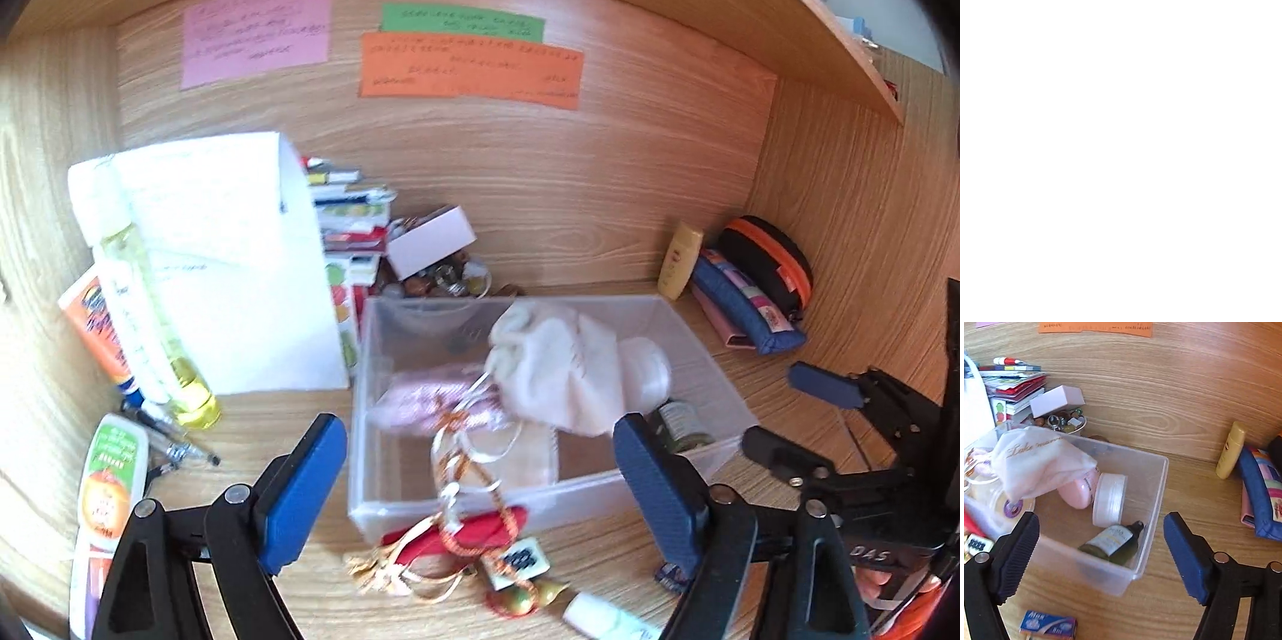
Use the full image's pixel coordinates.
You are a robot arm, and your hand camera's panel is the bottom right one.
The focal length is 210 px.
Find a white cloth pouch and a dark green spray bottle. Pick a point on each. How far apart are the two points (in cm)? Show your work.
White cloth pouch: at (1039, 461), depth ~ 19.1 cm
Dark green spray bottle: at (1113, 540), depth ~ 18.4 cm
Gap in the image plane ~ 10.1 cm
Depth gap = 19.1 - 18.4 = 0.7 cm
Distance = sqrt(gap in the image plane**2 + depth gap**2) = sqrt(10.1**2 + 0.7**2) = 10.1 cm
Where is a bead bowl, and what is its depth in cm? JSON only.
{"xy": [1063, 422], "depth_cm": 34.9}
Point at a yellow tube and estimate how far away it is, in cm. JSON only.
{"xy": [1232, 449], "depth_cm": 29.3}
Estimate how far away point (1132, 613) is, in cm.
16.3
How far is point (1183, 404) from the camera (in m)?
0.332
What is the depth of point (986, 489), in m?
0.199
